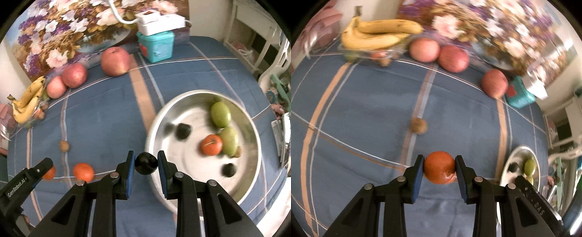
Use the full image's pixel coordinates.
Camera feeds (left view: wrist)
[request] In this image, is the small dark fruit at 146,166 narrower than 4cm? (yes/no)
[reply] yes
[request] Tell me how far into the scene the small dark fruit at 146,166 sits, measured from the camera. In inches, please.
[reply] about 4.2in
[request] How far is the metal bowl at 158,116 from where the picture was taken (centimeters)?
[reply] about 17.6cm
